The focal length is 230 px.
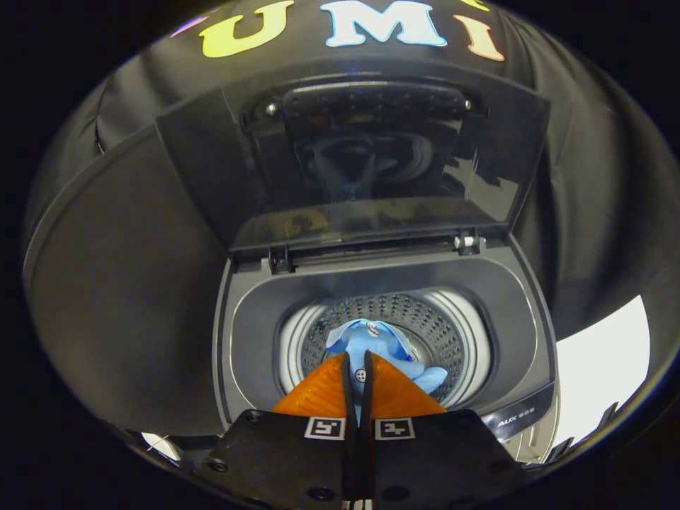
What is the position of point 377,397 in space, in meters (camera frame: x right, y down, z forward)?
(0.014, 0.070, 0.081)

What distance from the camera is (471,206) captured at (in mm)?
208

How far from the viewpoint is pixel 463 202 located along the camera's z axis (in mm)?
205

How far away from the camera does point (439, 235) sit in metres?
0.231

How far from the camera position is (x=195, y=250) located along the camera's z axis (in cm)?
22.7

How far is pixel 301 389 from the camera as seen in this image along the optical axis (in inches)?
3.50

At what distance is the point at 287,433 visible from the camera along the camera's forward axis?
0.169 ft

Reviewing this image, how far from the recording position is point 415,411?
2.66 inches

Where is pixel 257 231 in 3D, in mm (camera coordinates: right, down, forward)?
(-88, -28, 234)

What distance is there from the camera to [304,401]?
79 mm

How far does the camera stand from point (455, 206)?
0.688 feet

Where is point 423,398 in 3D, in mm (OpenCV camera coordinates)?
(34, 70, 76)
